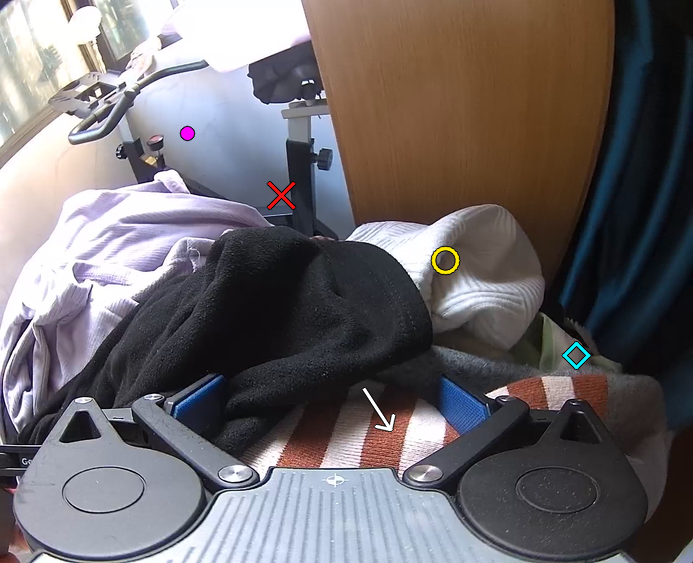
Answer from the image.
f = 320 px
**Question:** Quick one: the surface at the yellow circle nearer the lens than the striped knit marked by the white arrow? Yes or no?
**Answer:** no

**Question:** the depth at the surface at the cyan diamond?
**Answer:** 14.6 centimetres, roughly.

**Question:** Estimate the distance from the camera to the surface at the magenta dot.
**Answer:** Roughly 111.7 centimetres.

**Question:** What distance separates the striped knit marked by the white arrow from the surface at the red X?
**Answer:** 120.5 centimetres

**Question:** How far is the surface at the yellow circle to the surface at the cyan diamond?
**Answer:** Around 10.0 centimetres.

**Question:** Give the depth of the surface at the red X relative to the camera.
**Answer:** Around 122.0 centimetres.

